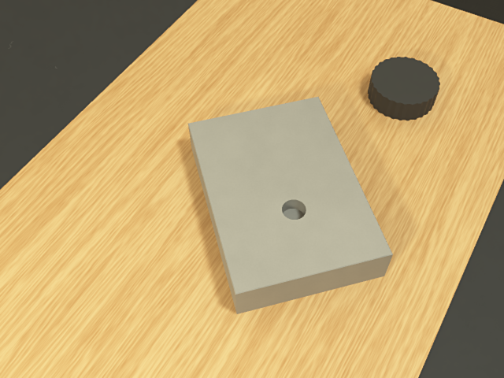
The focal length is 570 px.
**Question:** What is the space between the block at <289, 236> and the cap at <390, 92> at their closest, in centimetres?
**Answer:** 4.9 centimeters

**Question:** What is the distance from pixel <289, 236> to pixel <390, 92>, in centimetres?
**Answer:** 15.7 centimeters

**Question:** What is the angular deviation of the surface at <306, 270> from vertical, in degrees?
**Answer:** 89 degrees

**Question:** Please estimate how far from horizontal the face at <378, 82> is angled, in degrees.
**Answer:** 0 degrees

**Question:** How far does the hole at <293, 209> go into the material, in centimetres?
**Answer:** 1.0 centimeters

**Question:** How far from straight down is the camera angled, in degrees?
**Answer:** 36 degrees

